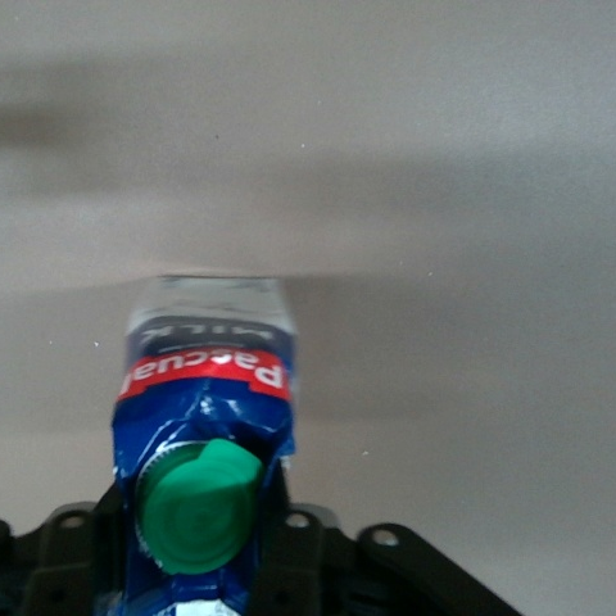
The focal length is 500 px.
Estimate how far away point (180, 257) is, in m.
0.30
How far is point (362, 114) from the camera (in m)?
0.28
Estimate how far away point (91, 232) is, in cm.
30.0
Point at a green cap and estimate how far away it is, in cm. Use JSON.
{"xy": [198, 493], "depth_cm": 12.5}
